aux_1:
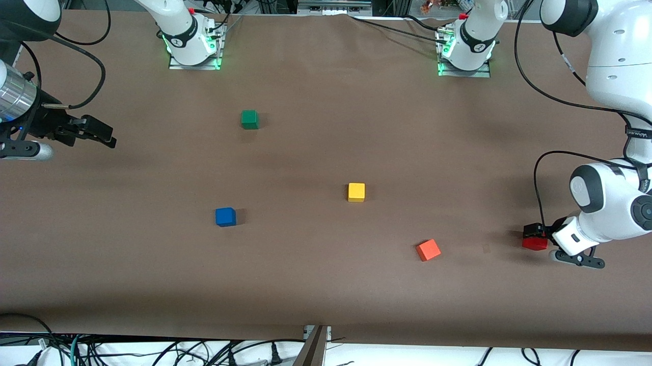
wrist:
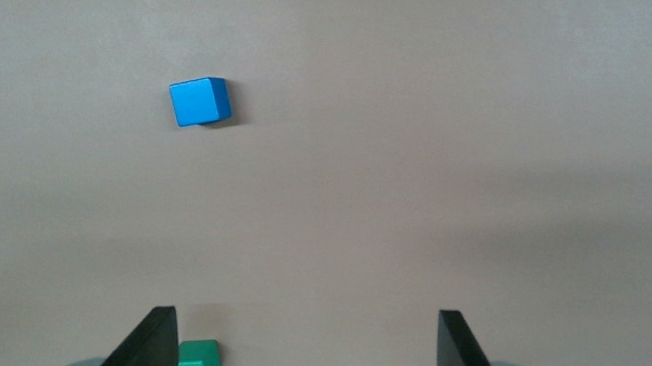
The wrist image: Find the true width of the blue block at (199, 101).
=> Around 2.6in, I'd say.
